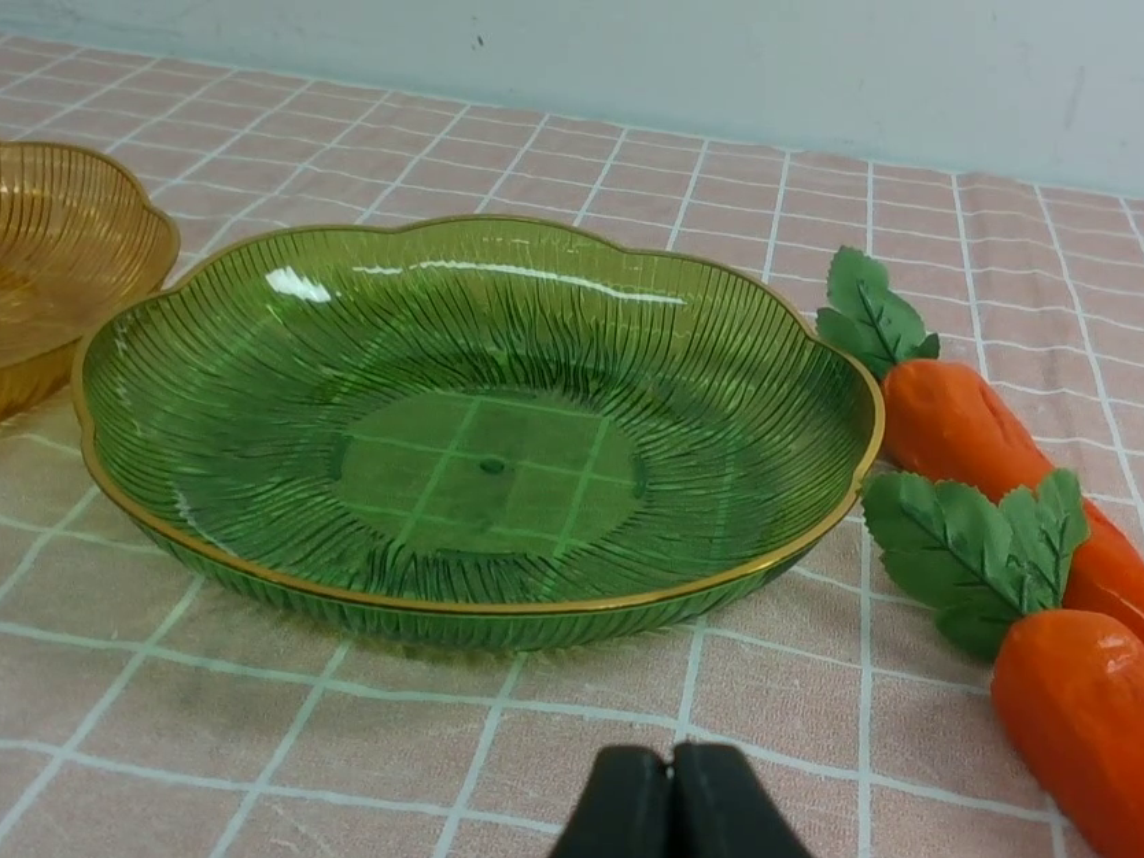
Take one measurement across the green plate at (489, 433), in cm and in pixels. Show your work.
Actual span: about 23.3 cm
Edges: (82, 433), (879, 433)
Span in pixels = 879 - 82 = 797 px
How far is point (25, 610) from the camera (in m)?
0.34
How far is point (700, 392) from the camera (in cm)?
46.1
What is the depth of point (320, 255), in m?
0.46
